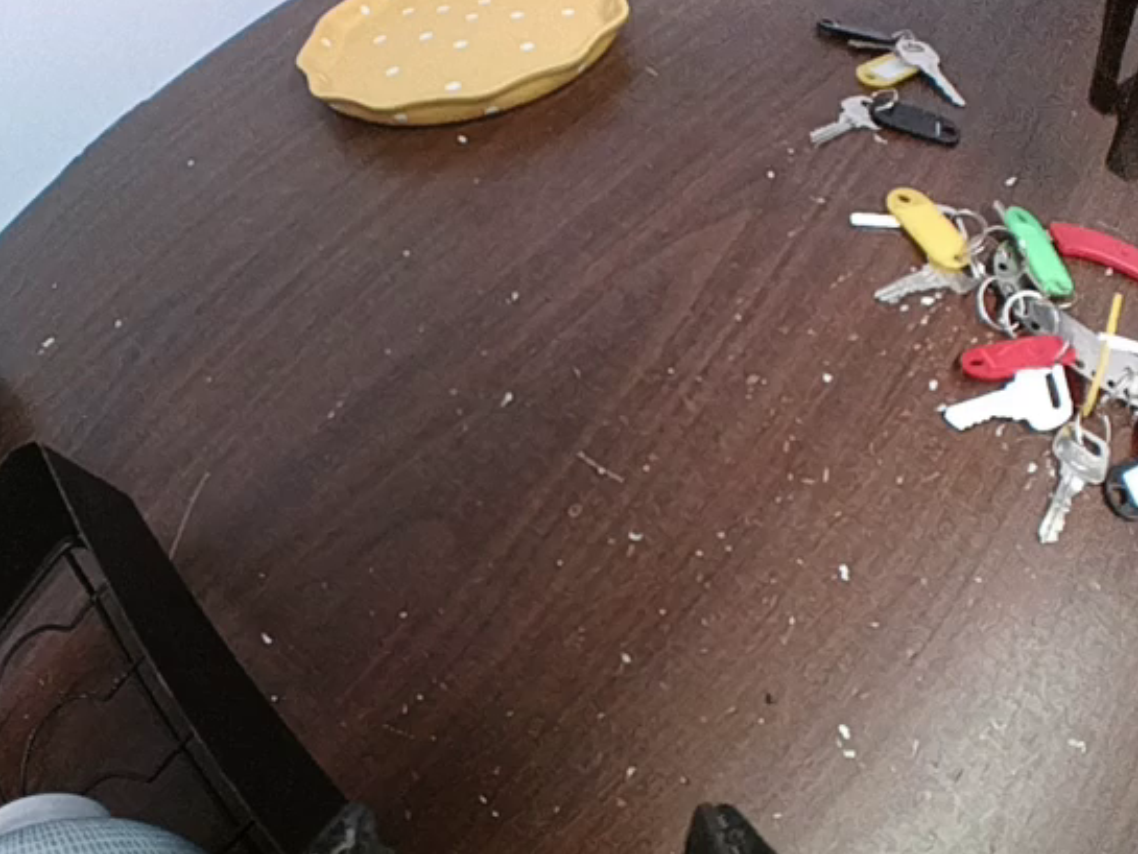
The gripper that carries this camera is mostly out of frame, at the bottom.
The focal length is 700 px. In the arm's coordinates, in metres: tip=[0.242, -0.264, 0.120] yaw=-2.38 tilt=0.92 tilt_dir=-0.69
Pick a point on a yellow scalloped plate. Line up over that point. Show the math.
Yellow scalloped plate: pixel (454, 38)
Spot straight below the gripper: (601, 823)
Error right in the image ≈ -0.062 m
Error up in the image ≈ 0.394 m
Image right, in the arm's axes = (cos(yaw), sin(yaw)) = (cos(-2.38), sin(-2.38)) = (-0.724, -0.690)
Image up, in the arm's axes = (-sin(yaw), cos(yaw)) = (0.690, -0.724)
Move = error right × image right + error up × image up = -0.062 × (-0.724, -0.690) + 0.394 × (0.690, -0.724) = (0.317, -0.242) m
Goal = tip + move = (0.242, -0.264) + (0.317, -0.242) = (0.559, -0.506) m
Length of the move = √(0.317² + (-0.242)²) = 0.399 m
Lined up to begin with (within 0.02 m)? 0.399 ≥ 0.02, so no
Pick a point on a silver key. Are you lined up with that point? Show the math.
Silver key: pixel (1034, 399)
Spot straight below the gripper: (601, 823)
Error right in the image ≈ 0.170 m
Error up in the image ≈ 0.127 m
Image right, in the arm's axes = (cos(yaw), sin(yaw)) = (cos(-2.38), sin(-2.38)) = (-0.724, -0.690)
Image up, in the arm's axes = (-sin(yaw), cos(yaw)) = (0.690, -0.724)
Move = error right × image right + error up × image up = 0.170 × (-0.724, -0.690) + 0.127 × (0.690, -0.724) = (-0.035, -0.209) m
Goal = tip + move = (0.242, -0.264) + (-0.035, -0.209) = (0.207, -0.473) m
Length of the move = √((-0.035)² + (-0.209)²) = 0.212 m
Lined up (within 0.02 m)? 0.212 ≥ 0.02, so no
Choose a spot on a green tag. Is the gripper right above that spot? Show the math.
Green tag: pixel (1047, 270)
Spot straight below the gripper: (601, 823)
Error right in the image ≈ 0.199 m
Error up in the image ≈ 0.185 m
Image right, in the arm's axes = (cos(yaw), sin(yaw)) = (cos(-2.38), sin(-2.38)) = (-0.724, -0.690)
Image up, in the arm's axes = (-sin(yaw), cos(yaw)) = (0.690, -0.724)
Move = error right × image right + error up × image up = 0.199 × (-0.724, -0.690) + 0.185 × (0.690, -0.724) = (-0.016, -0.271) m
Goal = tip + move = (0.242, -0.264) + (-0.016, -0.271) = (0.226, -0.535) m
Length of the move = √((-0.016)² + (-0.271)²) = 0.271 m
Lined up (within 0.02 m)? 0.271 ≥ 0.02, so no
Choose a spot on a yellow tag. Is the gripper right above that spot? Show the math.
Yellow tag: pixel (913, 207)
Spot straight below the gripper: (601, 823)
Error right in the image ≈ 0.149 m
Error up in the image ≈ 0.226 m
Image right, in the arm's axes = (cos(yaw), sin(yaw)) = (cos(-2.38), sin(-2.38)) = (-0.724, -0.690)
Image up, in the arm's axes = (-sin(yaw), cos(yaw)) = (0.690, -0.724)
Move = error right × image right + error up × image up = 0.149 × (-0.724, -0.690) + 0.226 × (0.690, -0.724) = (0.048, -0.266) m
Goal = tip + move = (0.242, -0.264) + (0.048, -0.266) = (0.290, -0.530) m
Length of the move = √(0.048² + (-0.266)²) = 0.270 m
Lined up (within 0.02 m)? 0.270 ≥ 0.02, so no
